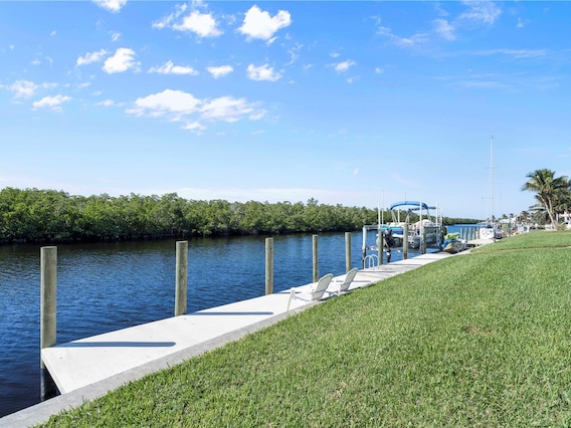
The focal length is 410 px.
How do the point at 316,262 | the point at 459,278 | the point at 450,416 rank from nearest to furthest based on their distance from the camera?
the point at 450,416, the point at 459,278, the point at 316,262

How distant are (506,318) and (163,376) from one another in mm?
5351

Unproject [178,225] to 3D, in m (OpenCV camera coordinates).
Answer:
(-20.77, 2.27, 78.32)

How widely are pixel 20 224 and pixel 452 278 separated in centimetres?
5808

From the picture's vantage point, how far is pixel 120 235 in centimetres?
6771

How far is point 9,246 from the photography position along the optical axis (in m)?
48.6

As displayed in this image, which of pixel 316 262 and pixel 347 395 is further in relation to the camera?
pixel 316 262

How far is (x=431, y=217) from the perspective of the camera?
4302 centimetres

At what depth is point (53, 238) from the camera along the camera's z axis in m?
57.1

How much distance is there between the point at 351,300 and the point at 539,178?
70256 mm

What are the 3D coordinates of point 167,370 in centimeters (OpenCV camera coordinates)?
(-155, 205, 530)

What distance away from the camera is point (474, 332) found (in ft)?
20.0

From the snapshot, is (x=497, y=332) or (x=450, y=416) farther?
(x=497, y=332)

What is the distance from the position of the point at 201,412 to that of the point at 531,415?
316 cm

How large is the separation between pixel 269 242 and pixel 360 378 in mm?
8363

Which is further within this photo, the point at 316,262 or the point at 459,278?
the point at 316,262

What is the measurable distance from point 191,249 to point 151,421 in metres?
44.0

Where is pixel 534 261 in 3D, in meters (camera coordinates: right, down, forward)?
(7.96, 1.53, 13.12)

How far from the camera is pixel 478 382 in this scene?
4489 millimetres

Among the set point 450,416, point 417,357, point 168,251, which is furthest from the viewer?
point 168,251

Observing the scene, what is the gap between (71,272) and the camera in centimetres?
2570

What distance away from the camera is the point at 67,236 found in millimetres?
58956

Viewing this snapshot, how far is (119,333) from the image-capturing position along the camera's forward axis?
25.4 feet
